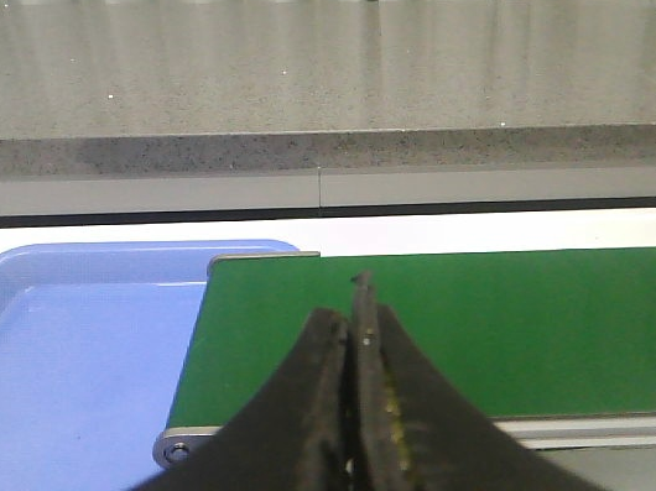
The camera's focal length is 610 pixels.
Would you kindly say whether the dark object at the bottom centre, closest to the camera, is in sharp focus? No, the dark object closest to the camera looks blurry.
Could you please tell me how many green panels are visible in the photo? There is one green panel.
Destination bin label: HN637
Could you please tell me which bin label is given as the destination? The destination bin label is HN637.
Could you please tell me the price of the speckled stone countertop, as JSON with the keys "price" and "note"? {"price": null, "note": "The price can't be told from the photo."}
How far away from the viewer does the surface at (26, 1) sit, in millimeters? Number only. 1075
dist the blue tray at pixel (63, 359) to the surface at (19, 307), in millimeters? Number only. 84
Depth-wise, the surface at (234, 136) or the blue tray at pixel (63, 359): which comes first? blue tray at pixel (63, 359)
